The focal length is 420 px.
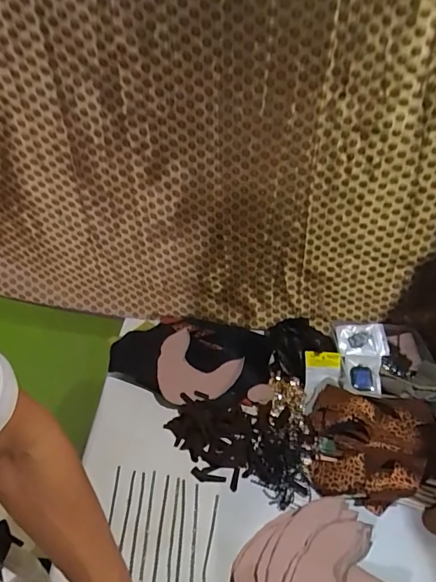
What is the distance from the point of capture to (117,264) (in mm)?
1022

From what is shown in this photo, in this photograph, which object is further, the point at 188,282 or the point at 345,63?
the point at 188,282

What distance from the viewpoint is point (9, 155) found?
85.0 cm

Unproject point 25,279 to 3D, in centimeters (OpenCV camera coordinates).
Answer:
(-48.7, -2.9, 106.2)

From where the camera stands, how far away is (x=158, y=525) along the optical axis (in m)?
0.626

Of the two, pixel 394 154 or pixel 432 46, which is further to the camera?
pixel 394 154

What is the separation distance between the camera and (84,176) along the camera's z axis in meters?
0.870

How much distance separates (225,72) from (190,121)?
0.108 m

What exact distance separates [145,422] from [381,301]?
23.78 inches

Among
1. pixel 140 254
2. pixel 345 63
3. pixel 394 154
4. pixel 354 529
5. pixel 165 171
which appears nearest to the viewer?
pixel 354 529

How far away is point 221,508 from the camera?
0.654 m

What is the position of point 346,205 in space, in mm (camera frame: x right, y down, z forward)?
(260, -173, 850)

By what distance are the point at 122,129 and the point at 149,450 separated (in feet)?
1.947

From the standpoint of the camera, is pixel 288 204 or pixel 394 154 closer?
pixel 394 154

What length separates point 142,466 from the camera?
68.4cm

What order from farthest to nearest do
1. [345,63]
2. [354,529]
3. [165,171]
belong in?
[165,171] → [345,63] → [354,529]

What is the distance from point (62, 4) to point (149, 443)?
729 mm

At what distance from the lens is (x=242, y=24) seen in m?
0.683

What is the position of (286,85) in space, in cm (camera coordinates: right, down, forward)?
(11.9, -35.4, 72.6)

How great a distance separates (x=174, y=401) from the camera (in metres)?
0.776

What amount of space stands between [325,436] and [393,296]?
412 mm

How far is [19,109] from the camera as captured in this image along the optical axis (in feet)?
2.547

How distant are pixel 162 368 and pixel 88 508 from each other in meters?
0.434
